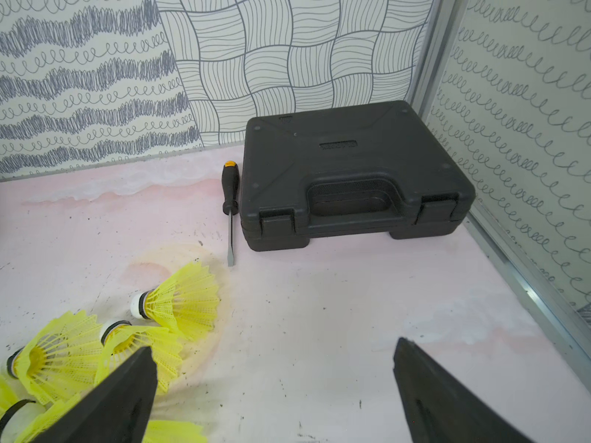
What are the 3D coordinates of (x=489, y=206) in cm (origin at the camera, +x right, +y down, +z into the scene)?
(26.5, -1.9, 36.7)

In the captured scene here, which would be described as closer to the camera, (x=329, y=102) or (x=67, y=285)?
(x=67, y=285)

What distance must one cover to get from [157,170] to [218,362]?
12.00 inches

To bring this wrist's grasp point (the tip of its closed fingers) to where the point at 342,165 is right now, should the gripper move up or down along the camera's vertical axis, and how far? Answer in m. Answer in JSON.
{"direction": "up", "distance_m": 0.106}

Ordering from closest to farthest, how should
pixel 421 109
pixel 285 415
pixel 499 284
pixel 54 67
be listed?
pixel 285 415 < pixel 499 284 < pixel 54 67 < pixel 421 109

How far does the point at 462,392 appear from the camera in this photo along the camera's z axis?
7.3 cm

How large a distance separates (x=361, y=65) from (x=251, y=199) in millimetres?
308

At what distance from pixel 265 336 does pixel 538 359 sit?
22.1 centimetres

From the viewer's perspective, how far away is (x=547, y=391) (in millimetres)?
205

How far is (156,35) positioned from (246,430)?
0.438 meters

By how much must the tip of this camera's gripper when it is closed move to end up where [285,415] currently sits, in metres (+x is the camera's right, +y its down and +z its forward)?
(0.000, 0.090, 0.098)

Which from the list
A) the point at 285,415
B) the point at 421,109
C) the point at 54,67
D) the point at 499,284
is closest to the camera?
the point at 285,415

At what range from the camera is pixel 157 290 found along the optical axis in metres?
0.221

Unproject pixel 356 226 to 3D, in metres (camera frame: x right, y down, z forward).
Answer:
(0.060, 0.005, 0.259)

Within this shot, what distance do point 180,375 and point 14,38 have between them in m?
0.451

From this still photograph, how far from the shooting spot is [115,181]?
1.229 ft

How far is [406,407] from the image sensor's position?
0.305 ft

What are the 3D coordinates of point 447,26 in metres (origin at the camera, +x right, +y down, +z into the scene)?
(0.216, -0.263, 0.374)

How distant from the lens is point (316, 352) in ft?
0.726

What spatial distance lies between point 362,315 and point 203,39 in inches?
15.26

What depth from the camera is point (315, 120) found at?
1.103ft

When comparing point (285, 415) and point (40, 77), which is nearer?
point (285, 415)

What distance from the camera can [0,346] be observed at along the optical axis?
0.218m

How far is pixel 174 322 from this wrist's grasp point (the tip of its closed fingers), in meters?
0.132

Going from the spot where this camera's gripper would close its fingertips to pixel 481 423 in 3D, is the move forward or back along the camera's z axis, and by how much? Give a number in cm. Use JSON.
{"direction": "back", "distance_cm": 3.2}

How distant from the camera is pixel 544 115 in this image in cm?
28.4

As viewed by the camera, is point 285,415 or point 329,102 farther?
point 329,102
